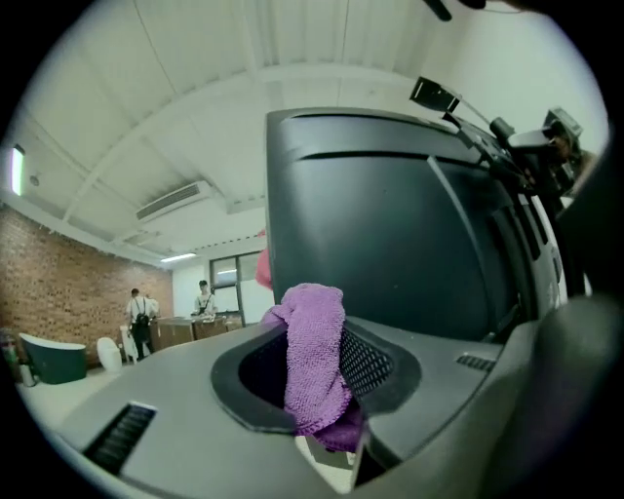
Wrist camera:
What's the length of the vector from point [351, 182] to point [361, 326]? Report lengths in m.
Answer:
0.17 m
How far does point [361, 326] lie from the point of view of this shot? Report lengths in m.
Answer:
0.09 m
what depth is the cloth near [315, 350] at
Report lengths in m.
Answer:
0.08 m
Give me the depth of point [313, 121]. Report lengths in m.
Answer:
0.23 m
How far is point [351, 182] from where the picture was taken? Report lengths in m.
Answer:
0.18 m
